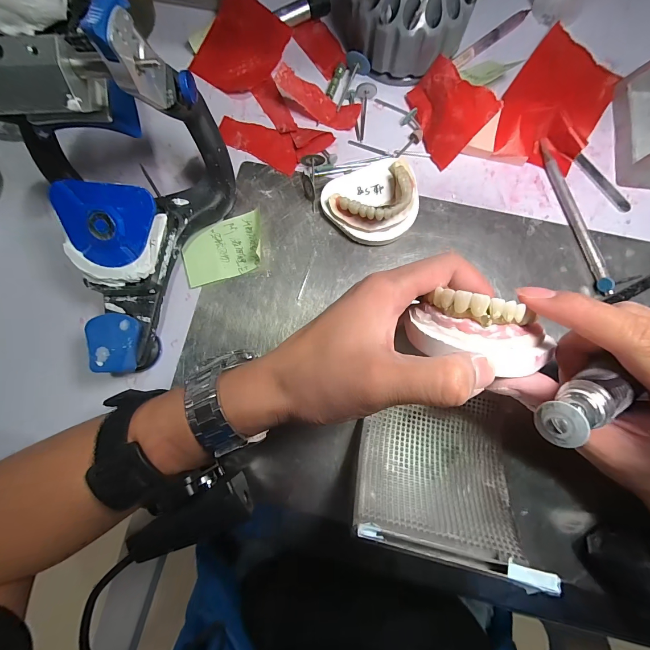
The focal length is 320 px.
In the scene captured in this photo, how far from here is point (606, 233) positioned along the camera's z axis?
0.262 meters

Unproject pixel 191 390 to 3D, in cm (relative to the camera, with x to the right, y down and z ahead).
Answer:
(-7.3, 3.6, 17.4)

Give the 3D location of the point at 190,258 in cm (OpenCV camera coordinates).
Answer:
(-11.2, -5.6, 26.5)

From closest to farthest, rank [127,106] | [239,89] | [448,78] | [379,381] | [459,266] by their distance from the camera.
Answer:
[379,381]
[459,266]
[127,106]
[448,78]
[239,89]

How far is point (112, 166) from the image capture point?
0.282m

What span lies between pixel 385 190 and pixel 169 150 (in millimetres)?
195

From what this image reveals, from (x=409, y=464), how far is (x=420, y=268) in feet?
0.425

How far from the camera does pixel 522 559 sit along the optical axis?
17.3 cm

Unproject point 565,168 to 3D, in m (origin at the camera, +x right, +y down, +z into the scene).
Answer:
(0.208, -0.135, 0.274)

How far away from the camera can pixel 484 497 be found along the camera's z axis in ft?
0.655

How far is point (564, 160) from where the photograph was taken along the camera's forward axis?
0.274 meters

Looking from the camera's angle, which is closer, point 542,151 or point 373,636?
point 542,151

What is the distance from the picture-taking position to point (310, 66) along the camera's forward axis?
11.71 inches

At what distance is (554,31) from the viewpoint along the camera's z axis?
0.292 metres

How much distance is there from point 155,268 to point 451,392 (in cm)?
20.6

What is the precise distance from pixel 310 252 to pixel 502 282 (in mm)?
157

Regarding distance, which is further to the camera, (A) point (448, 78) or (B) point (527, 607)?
(A) point (448, 78)

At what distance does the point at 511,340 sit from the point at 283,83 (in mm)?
269

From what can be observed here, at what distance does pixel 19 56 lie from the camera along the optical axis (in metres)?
0.143

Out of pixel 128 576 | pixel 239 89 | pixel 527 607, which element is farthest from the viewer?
pixel 128 576

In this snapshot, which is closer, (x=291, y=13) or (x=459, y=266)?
(x=459, y=266)

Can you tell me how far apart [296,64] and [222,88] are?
0.073 metres

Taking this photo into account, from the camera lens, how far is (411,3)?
9.41 inches
